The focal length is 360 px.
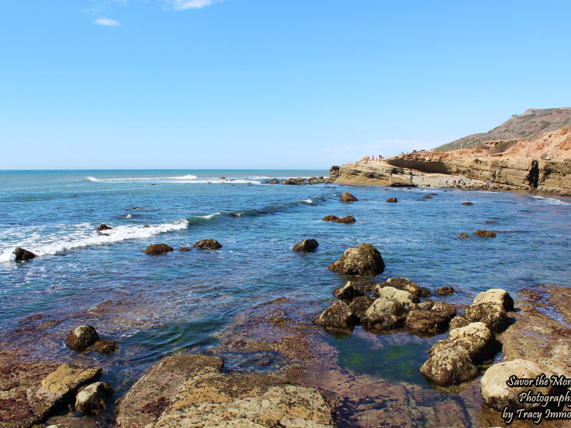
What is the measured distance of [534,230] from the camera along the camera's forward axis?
22.8m

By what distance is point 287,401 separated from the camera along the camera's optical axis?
18.8ft

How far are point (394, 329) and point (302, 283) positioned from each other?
4497mm

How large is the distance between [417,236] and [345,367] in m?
15.9

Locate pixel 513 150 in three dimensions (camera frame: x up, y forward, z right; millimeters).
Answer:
(9618, 54974, 34671)

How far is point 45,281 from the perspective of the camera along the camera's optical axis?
42.6 feet

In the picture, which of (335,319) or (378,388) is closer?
(378,388)

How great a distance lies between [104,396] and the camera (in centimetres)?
629

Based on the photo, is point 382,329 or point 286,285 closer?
point 382,329

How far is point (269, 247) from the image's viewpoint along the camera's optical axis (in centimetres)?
1933

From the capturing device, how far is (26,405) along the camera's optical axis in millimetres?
6112

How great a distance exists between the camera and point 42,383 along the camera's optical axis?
6.55 metres

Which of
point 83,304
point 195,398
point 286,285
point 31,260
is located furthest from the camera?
point 31,260

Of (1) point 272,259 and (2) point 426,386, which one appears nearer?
(2) point 426,386

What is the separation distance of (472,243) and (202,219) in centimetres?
1842

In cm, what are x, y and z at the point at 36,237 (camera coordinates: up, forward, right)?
(-134, 1980, -1398)

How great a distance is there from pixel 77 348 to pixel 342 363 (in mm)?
6027

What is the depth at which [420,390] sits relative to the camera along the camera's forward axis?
6.84 metres

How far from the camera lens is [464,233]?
2208 centimetres

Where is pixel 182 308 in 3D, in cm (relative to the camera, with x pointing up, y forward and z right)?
(-283, 1062, -307)

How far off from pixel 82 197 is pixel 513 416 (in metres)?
48.2

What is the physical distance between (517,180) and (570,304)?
49068 mm

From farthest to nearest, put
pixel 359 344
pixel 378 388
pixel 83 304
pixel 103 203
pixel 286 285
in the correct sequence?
pixel 103 203
pixel 286 285
pixel 83 304
pixel 359 344
pixel 378 388
